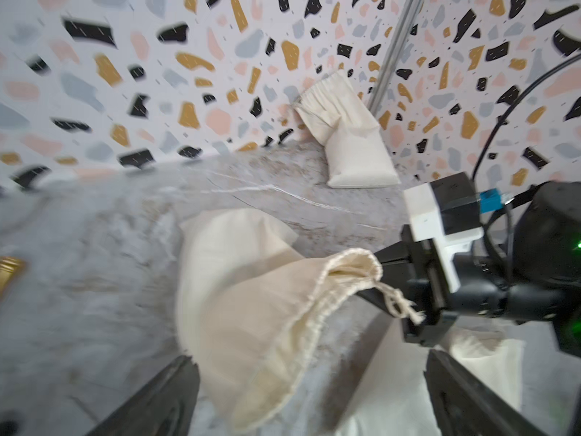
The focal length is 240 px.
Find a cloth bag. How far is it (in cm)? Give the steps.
Position in the image: (336, 117)
Endpoints: (320, 80), (368, 187)
Size in pixels = √((368 − 320)² + (187 − 80)²) = 117 px
Actual size ≈ 27.5 cm
Depth = focal length × actual size / size in pixels = 240 × 27.5 / 117 = 56.4 cm
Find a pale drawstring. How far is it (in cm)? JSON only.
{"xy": [394, 297], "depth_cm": 21.0}
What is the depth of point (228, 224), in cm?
33.4
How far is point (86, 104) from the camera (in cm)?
37.3
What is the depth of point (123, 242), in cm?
35.9
